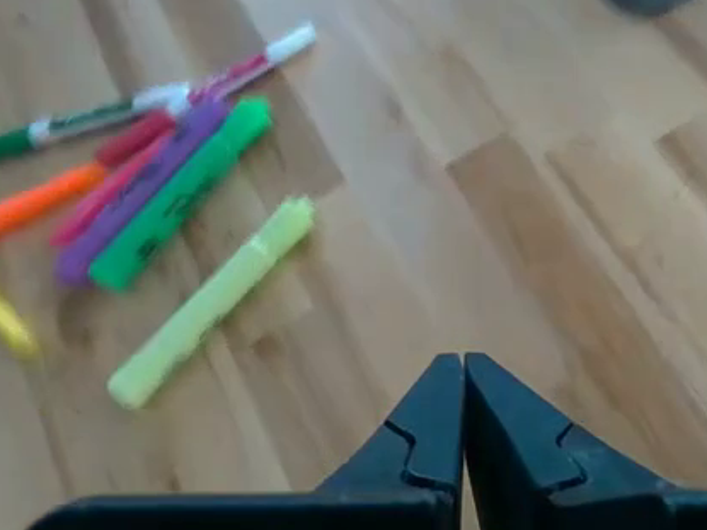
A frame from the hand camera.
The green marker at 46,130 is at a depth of 12.9 inches.
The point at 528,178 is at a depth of 10.3 inches.
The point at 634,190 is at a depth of 9.7 inches.
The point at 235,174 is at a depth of 11.8 inches.
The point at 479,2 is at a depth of 12.0 inches.
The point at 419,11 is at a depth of 12.2 inches.
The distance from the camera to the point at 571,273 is 9.5 inches.
